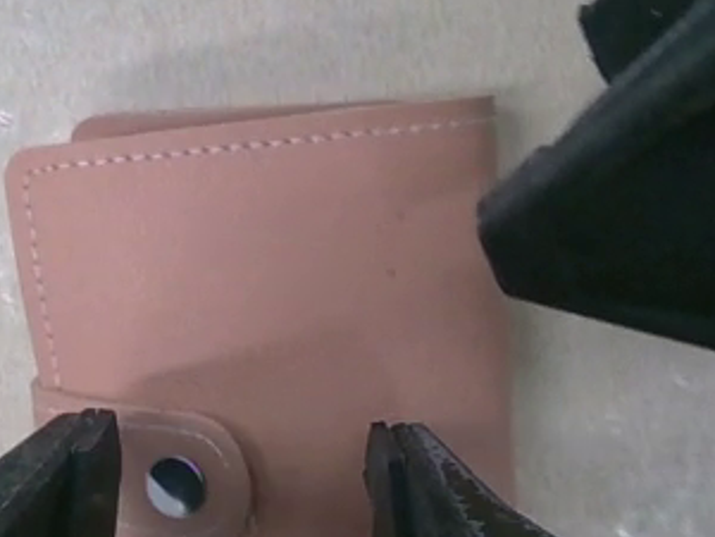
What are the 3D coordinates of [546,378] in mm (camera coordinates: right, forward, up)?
(32, 179, -19)

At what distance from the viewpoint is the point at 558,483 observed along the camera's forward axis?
18.1cm

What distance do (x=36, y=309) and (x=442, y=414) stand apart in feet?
0.214

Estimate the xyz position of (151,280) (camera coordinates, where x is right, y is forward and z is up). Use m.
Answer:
(-0.032, 0.154, -0.002)

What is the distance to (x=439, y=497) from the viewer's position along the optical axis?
10.9 centimetres

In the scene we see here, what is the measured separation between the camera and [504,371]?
0.521 ft

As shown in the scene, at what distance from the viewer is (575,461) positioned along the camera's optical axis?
0.180m

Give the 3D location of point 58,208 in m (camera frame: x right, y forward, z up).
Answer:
(-0.046, 0.155, 0.009)

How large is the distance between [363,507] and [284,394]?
0.069 feet

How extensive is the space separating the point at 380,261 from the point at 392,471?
3.4cm

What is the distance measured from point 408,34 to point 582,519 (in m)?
0.089

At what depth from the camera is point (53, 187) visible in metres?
0.154

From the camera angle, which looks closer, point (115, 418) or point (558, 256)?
point (558, 256)

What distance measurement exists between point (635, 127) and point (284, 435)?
0.268 feet

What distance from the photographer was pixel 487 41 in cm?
17.3

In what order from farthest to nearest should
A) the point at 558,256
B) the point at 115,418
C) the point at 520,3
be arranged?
the point at 520,3
the point at 115,418
the point at 558,256

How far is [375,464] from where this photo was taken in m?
0.147

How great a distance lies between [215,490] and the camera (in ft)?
0.503

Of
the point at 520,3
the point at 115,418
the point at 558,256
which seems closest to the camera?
the point at 558,256

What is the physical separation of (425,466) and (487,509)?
15 mm

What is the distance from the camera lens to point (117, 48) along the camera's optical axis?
179mm
